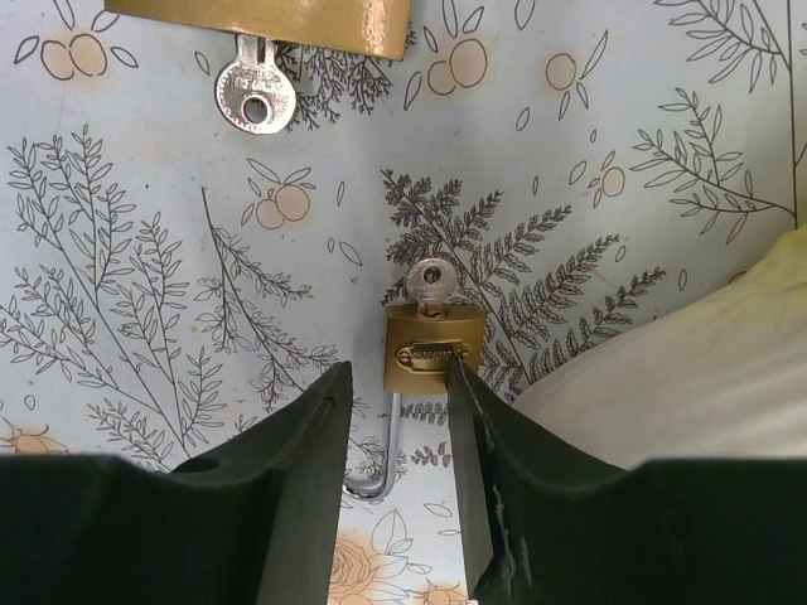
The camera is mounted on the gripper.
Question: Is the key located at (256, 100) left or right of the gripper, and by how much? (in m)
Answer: 0.036 metres to the left

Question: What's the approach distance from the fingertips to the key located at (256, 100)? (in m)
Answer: Around 0.037 metres

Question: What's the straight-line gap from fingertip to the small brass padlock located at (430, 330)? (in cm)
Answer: Around 1.6 centimetres

